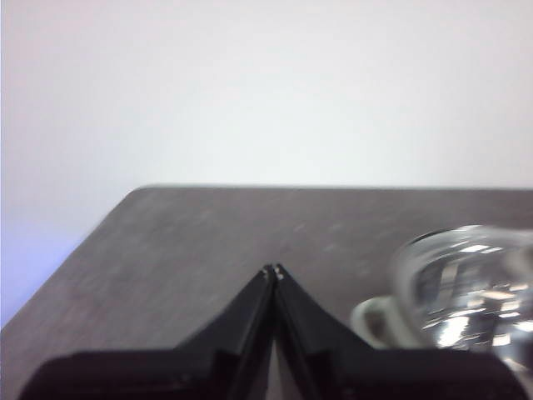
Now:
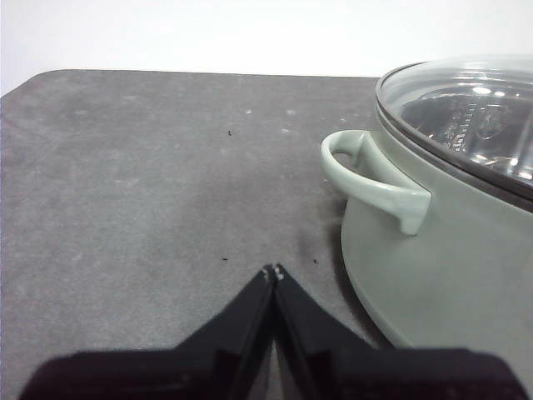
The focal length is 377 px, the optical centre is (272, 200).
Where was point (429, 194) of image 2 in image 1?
hidden
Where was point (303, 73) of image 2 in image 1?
[348, 184]
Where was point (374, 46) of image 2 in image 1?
[410, 161]
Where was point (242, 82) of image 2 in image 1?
[295, 195]
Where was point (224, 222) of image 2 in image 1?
hidden
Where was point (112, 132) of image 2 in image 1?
[193, 251]
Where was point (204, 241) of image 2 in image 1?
hidden
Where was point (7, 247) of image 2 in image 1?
hidden
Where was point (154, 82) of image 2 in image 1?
[223, 198]
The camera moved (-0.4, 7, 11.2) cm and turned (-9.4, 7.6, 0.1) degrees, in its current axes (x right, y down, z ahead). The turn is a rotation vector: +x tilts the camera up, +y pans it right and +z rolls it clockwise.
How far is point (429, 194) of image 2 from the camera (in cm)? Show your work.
Same point in image 1: hidden, so can't triangulate
Depth by eye: about 17.8 cm
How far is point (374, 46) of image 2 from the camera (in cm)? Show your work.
Same point in image 1: (410, 161)
Lens distortion: small
With the camera's turn undone = (410, 161) rotated by (9.4, -7.6, -0.1) degrees = (359, 99)
Disparity in y = 99 - 46 = 53 px
Pixels from centre = 99 - 200 = -101 px
Depth = (focal length * move down - pixels from centre * move ahead) / disparity = (377 * 7 - (-101) * 11.2) / 53 = (2639 - (-1131.2)) / 53 = 3770.2 / 53 = 71.1 cm
